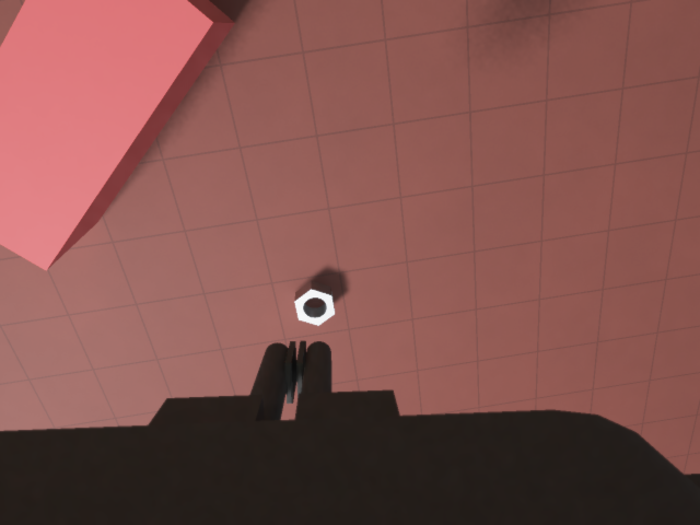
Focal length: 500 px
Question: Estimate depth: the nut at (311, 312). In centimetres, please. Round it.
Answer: ~22 cm

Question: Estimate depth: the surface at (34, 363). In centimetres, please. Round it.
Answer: ~23 cm

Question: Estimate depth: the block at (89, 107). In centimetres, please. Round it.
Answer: ~14 cm

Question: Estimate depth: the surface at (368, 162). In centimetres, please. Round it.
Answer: ~20 cm

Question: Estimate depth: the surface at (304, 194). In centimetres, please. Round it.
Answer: ~20 cm

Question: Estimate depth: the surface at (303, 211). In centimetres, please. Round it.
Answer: ~21 cm

